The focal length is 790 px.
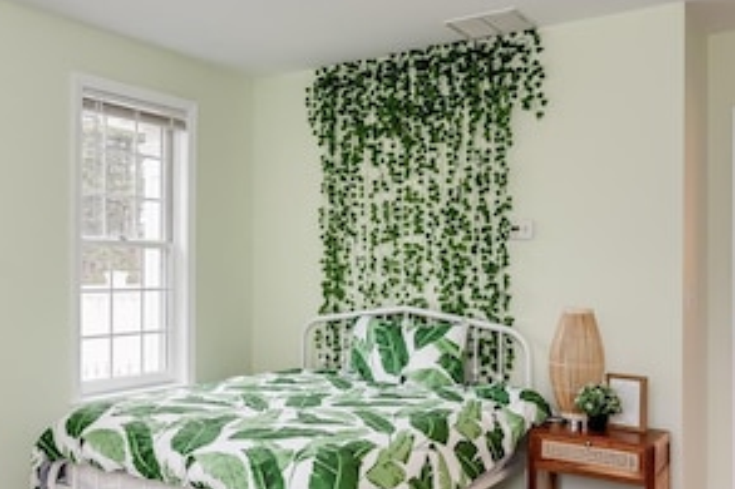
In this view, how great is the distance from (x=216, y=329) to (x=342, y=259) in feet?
2.96

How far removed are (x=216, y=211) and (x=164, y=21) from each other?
1.33 meters

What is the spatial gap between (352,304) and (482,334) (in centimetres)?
80

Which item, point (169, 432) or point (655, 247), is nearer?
point (169, 432)

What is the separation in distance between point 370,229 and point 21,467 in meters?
2.42

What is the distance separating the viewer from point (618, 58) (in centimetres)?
426

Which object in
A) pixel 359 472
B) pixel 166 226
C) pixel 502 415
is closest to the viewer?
pixel 359 472

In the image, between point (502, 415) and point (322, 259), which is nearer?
point (502, 415)

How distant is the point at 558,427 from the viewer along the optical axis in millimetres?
3945

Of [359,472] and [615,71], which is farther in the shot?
[615,71]

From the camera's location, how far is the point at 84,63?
396 cm

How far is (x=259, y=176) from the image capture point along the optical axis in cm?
528

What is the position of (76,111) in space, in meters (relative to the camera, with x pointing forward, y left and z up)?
(3.89, 1.50, 0.69)

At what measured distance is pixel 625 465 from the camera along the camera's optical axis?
3.66m

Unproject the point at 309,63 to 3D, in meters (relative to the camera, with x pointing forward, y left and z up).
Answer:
(4.97, 0.38, 1.12)

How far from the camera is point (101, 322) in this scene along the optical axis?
4.16 metres

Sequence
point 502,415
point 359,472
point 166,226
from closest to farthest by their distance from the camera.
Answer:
point 359,472 → point 502,415 → point 166,226

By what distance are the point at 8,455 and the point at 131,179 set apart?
1685mm

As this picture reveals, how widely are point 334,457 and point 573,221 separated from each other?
2227mm

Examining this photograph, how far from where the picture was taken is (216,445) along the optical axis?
108 inches

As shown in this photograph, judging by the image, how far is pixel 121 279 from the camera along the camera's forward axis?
14.1 ft

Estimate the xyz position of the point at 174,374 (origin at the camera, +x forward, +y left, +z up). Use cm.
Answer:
(463, 117, -79)

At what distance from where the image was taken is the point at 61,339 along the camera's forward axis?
3.79 meters
